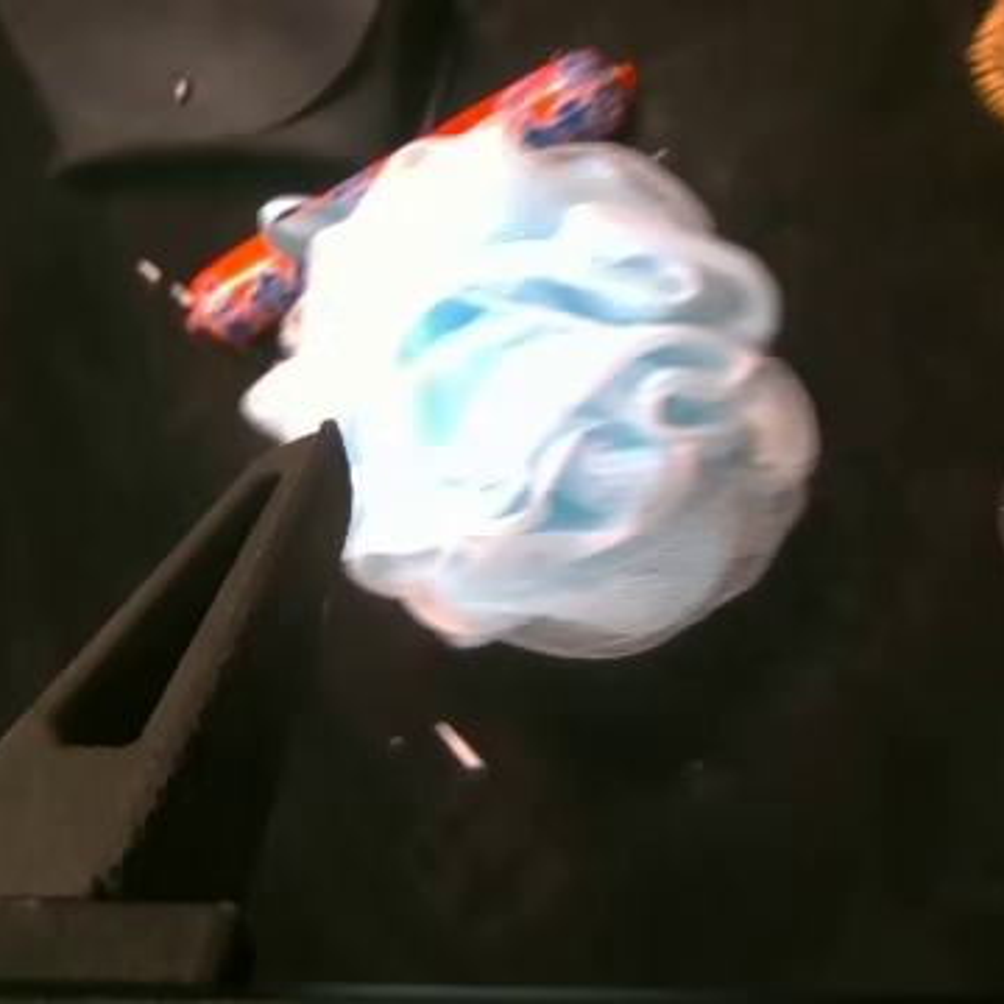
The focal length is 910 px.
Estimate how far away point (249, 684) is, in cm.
9.3
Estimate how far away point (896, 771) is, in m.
0.272
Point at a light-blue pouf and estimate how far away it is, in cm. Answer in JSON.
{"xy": [556, 391], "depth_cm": 19.8}
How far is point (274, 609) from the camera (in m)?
0.101
